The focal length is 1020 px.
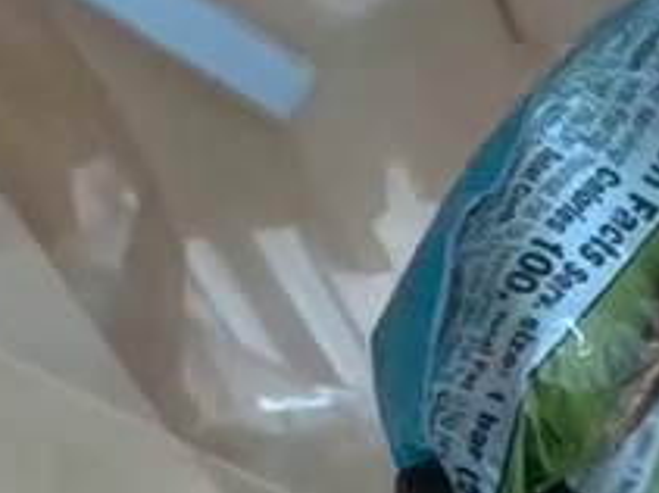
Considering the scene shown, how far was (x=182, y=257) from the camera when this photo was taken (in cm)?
17.2

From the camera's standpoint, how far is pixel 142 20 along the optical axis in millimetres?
161

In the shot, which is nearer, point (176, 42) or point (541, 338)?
point (541, 338)

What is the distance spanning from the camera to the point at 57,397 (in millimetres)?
177

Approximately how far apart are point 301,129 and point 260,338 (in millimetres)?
37

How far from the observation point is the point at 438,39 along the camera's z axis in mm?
166

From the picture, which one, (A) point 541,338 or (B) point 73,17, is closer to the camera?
(A) point 541,338

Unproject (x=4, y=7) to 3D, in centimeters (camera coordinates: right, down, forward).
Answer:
(-4.7, -3.5, 15.9)

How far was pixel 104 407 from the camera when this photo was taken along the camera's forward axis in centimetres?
17.9

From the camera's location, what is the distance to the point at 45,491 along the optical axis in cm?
18.2

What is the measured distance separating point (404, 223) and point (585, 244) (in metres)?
0.08

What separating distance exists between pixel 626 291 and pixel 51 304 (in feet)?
0.36

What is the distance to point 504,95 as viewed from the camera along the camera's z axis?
0.17 metres

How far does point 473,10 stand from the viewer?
0.17 metres

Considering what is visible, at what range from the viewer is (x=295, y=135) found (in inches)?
6.62

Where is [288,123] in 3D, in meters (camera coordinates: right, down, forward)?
(-0.006, -0.019, 0.167)

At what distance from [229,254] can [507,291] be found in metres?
0.09

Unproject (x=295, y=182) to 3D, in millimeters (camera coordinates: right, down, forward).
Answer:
(-5, -10, 170)

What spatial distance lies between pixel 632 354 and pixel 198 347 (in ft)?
0.32
